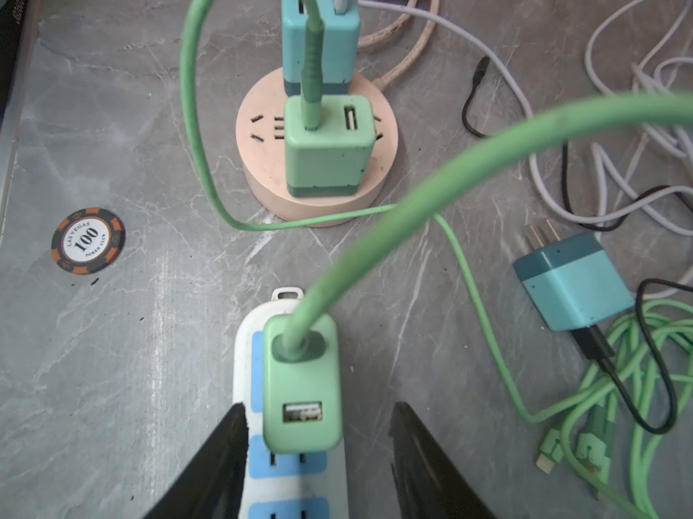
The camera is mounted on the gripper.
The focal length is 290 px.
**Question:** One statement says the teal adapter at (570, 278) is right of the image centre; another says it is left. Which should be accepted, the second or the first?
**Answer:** the first

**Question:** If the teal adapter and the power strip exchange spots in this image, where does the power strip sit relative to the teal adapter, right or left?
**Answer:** right

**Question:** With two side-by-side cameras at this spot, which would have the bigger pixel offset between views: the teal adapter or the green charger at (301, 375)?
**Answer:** the green charger

